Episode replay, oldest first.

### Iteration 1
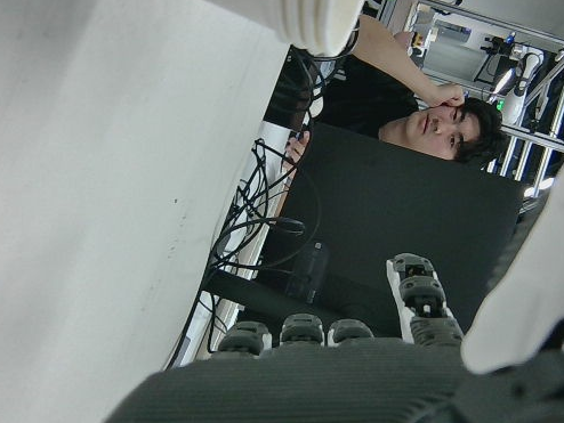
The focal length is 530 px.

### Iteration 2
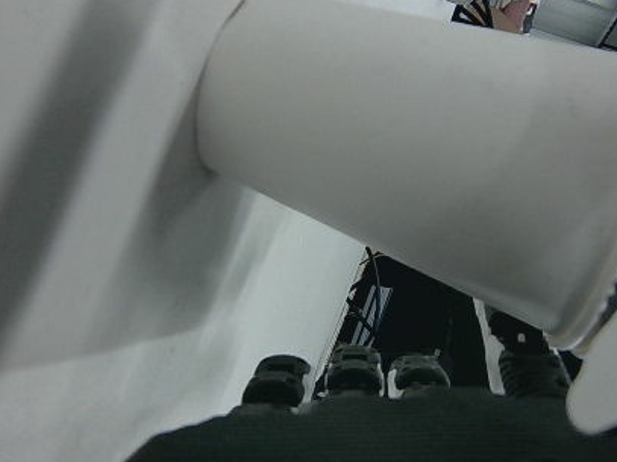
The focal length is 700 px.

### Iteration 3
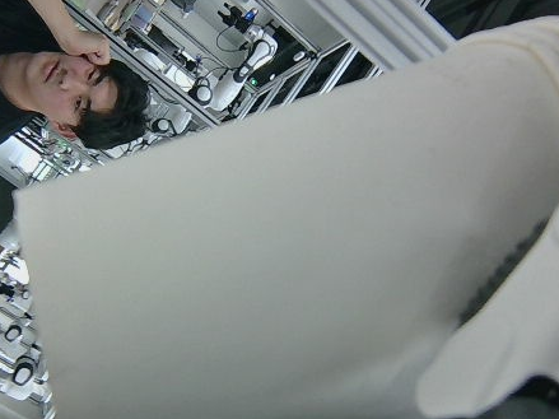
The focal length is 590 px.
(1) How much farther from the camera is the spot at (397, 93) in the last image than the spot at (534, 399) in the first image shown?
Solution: 1.4 in
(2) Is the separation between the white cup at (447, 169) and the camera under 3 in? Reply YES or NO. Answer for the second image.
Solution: NO
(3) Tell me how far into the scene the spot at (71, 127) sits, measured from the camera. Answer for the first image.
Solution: Approx. 9.4 in
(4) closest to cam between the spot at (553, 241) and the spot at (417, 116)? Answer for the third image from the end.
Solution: The spot at (553, 241)
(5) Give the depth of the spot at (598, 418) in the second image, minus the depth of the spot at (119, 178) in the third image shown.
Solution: -0.8 in
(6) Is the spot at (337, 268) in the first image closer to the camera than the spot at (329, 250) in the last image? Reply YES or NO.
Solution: NO
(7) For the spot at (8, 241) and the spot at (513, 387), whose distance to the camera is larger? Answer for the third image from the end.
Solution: The spot at (8, 241)
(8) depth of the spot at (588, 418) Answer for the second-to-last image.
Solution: Approx. 3.2 in
